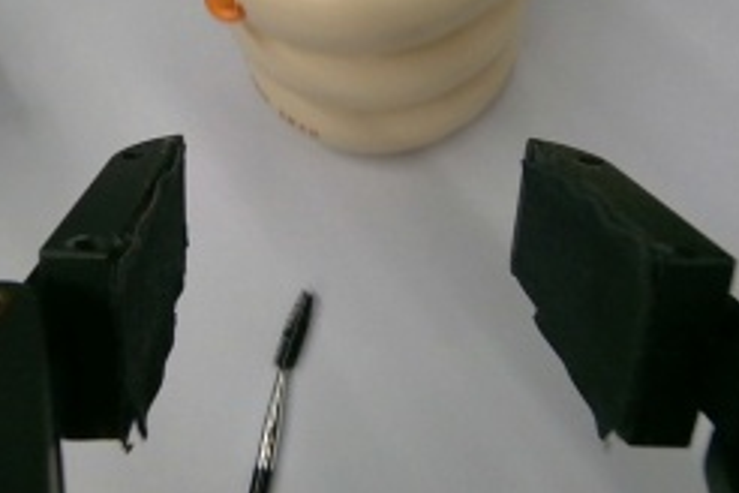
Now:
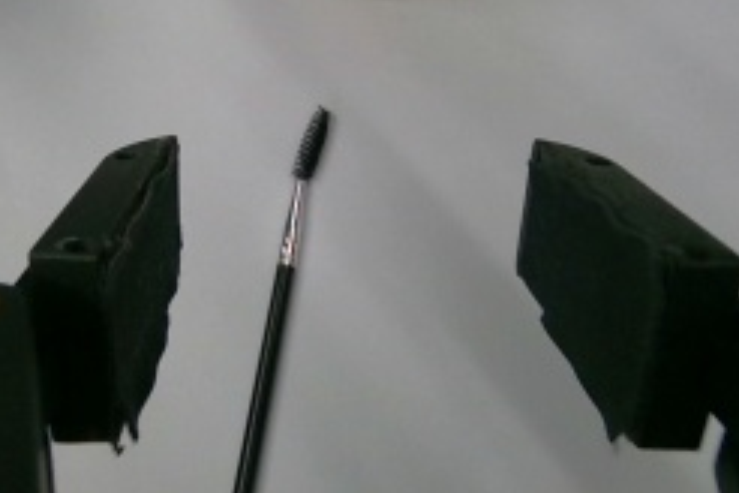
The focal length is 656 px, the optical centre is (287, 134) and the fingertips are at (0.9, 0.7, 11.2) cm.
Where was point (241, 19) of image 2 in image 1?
[231, 186]
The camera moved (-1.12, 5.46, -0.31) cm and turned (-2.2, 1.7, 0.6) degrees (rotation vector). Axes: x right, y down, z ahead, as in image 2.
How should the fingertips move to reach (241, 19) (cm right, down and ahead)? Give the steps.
In image 1: (231, 186)
Lens distortion: small
With the camera's turn undone = (231, 186) rotated by (2.2, -1.7, -0.6) degrees = (212, 162)
Parallax in y = 162 - 19 = 143 px
Pixels from centre = 162 - 134 = 28 px
Depth = (focal length * move down - pixels from centre * move ahead) / parallax = (656 * 5.46 - 28 * (-0.31)) / 143 = (3581.76 - (-8.68)) / 143 = 3590.44 / 143 = 25.1 cm
Right of the camera = (x - centre x) * depth / focal length = (241 - 287) * 25.1 / 656 = -1.8 cm
Down from the camera = (y - centre y) * depth / focal length = (19 - 134) * 25.1 / 656 = -4.4 cm
From the fingertips = (right, down, depth) - fingertips = (-1.8, -4.4, 25.1) - (0.9, 0.7, 11.2) = (-2.7, -5.1, 13.9) cm
Would the fingertips close on that exact spot? no
